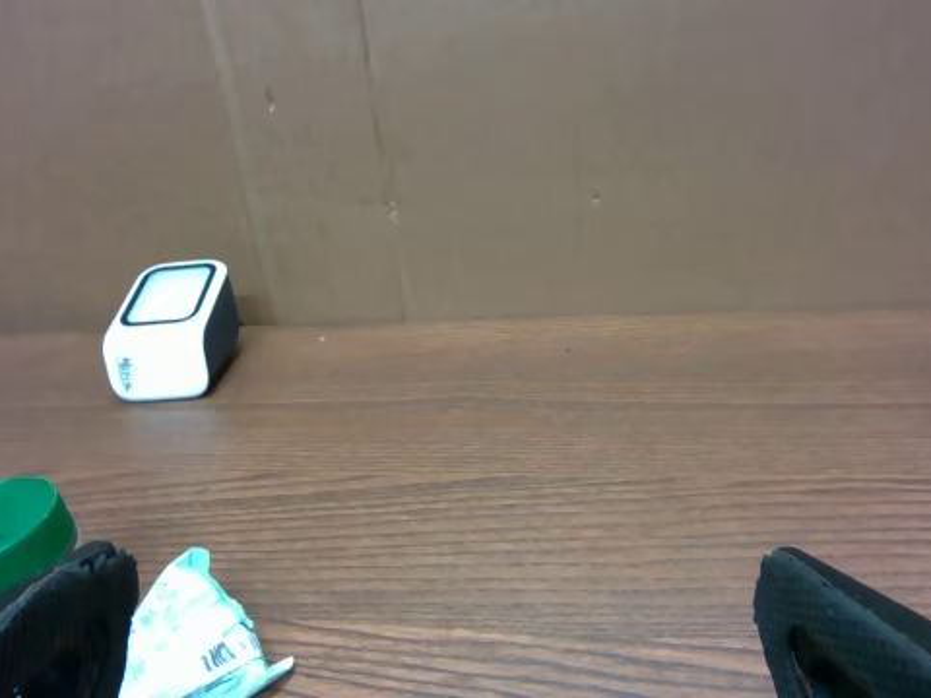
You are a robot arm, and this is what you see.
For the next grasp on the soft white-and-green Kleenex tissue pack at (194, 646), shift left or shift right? Should be left.
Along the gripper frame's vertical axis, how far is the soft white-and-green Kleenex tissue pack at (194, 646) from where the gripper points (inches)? Just 6.5 inches down.
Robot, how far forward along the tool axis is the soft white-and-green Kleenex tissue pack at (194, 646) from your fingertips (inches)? Approximately 4.9 inches.
